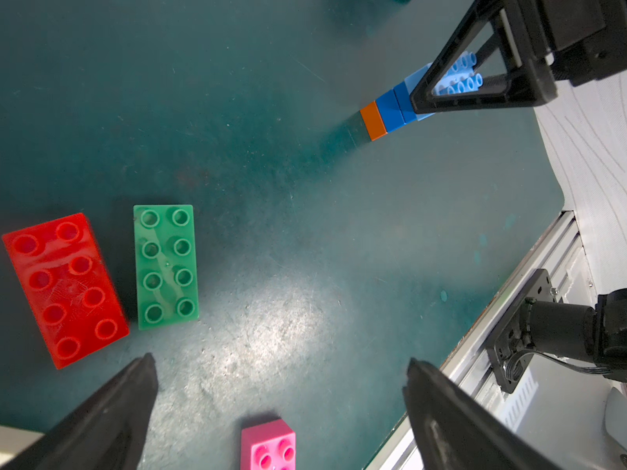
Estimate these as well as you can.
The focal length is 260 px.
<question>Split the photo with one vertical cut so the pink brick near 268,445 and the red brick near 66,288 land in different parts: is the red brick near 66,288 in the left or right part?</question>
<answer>left</answer>
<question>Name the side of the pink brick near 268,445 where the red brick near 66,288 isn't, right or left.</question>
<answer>right</answer>
